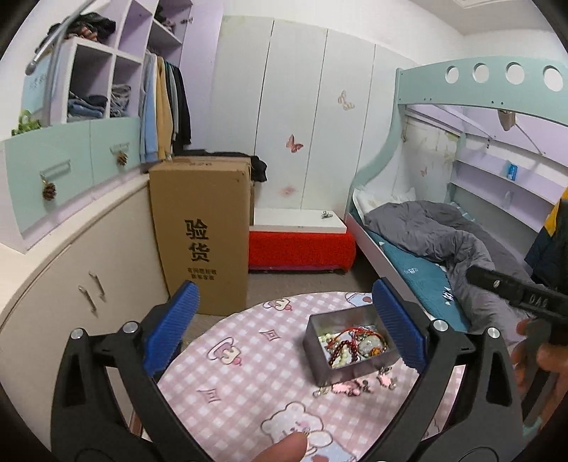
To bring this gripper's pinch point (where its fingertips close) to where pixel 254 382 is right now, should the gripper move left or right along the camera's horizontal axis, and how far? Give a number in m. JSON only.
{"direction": "left", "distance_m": 0.042}

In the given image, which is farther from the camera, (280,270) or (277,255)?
(280,270)

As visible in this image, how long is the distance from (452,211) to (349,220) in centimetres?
86.9

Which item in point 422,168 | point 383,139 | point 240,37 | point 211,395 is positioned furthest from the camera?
point 422,168

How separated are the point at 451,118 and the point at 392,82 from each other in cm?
70.1

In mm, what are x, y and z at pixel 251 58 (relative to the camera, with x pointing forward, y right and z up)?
(1186, -234, 1093)

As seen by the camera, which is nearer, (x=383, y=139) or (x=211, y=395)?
(x=211, y=395)

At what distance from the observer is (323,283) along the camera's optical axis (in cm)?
149.6

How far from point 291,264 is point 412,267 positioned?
78.7 cm

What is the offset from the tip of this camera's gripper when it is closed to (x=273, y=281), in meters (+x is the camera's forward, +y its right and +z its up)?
(1.335, -0.083, -0.390)

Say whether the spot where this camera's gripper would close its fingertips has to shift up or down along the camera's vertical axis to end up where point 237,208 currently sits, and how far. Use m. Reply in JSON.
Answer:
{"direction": "up", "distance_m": 0.082}

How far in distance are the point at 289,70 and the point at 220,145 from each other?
0.721 meters

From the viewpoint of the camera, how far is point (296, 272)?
1.587 metres

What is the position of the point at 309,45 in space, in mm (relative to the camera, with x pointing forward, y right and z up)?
(1183, 165, 1223)

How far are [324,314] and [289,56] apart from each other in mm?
1558

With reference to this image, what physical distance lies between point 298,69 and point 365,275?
1609mm

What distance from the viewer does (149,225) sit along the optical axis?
2.818ft

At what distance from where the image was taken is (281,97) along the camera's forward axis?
4.392ft

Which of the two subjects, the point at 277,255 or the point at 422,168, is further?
the point at 422,168

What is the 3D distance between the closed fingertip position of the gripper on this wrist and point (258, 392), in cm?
22.2

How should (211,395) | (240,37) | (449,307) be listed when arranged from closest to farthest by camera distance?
(211,395), (449,307), (240,37)

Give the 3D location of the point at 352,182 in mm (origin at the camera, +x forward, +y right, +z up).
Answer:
(1643, 520, 292)

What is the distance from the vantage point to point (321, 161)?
1560 millimetres

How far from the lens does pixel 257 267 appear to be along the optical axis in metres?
1.457

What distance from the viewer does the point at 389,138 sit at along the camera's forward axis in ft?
4.954

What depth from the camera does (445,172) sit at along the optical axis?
1.679m

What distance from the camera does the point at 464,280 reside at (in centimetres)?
73.8
